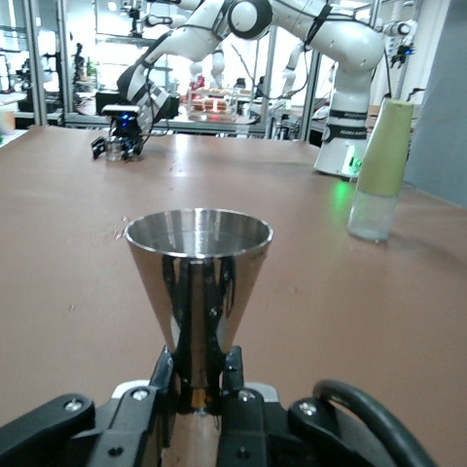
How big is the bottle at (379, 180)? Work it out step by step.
Actual size ~ 22.8 cm
Endpoints: (365, 238), (400, 101)
Size in pixels = sqrt((400 - 365)**2 + (238 - 101)**2) = 141 px
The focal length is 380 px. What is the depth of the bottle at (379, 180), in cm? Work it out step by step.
Depth = focal length * actual size / size in pixels = 380 * 22.8 / 141 = 61.4 cm
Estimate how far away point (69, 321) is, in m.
0.382
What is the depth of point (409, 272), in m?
0.554
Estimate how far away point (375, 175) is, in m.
0.621
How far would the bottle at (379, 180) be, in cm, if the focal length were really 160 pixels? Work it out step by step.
Depth = focal length * actual size / size in pixels = 160 * 22.8 / 141 = 25.9 cm
